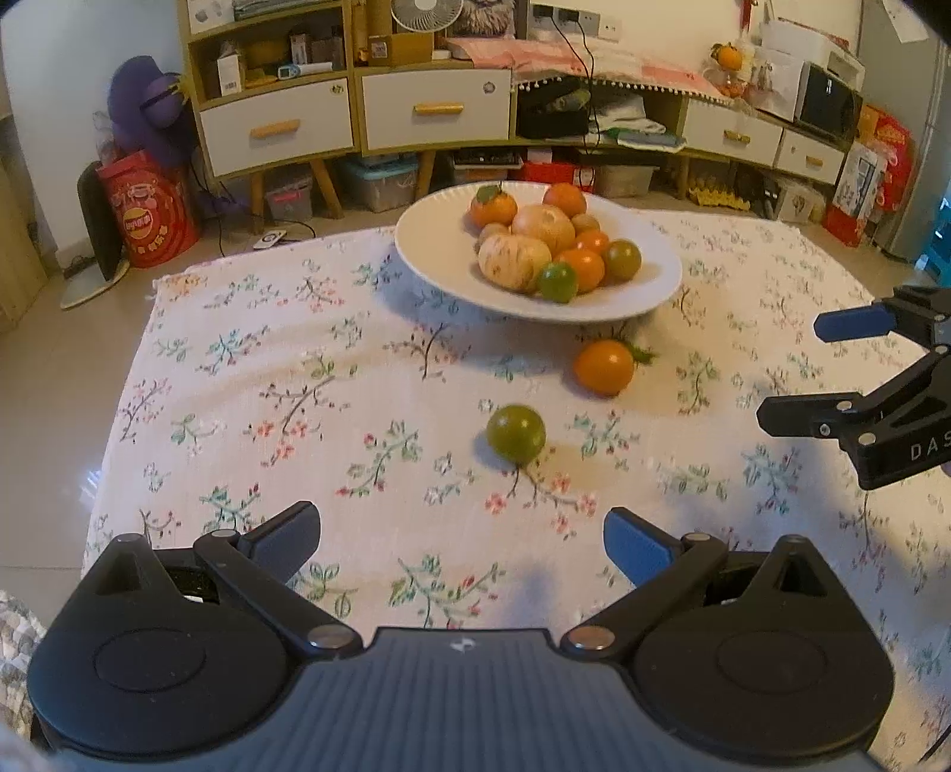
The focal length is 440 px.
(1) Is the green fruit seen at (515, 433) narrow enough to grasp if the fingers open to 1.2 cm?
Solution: no
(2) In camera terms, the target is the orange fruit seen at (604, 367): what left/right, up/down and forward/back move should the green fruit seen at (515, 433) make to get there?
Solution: right by 5.5 cm; up by 3.5 cm; forward by 3.4 cm
